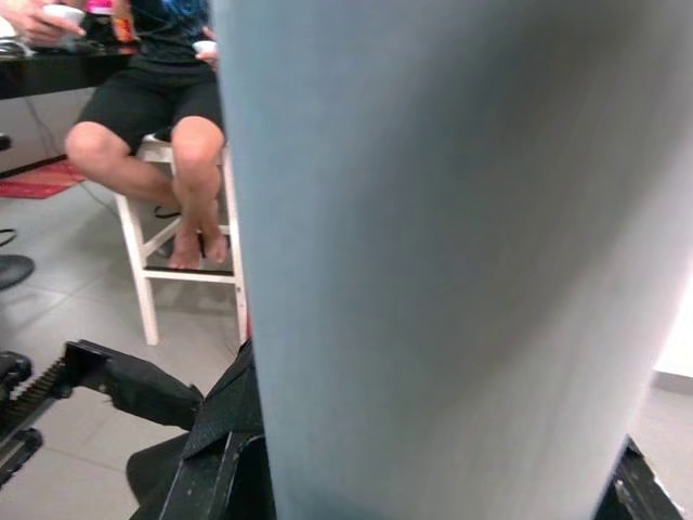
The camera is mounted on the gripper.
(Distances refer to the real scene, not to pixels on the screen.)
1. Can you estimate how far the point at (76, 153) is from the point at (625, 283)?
122.6cm.
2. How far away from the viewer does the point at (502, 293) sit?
4.7cm.
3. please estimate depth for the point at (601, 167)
4.2cm.
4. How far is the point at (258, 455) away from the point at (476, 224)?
4.6cm.
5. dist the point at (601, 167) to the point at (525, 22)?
1.5cm.
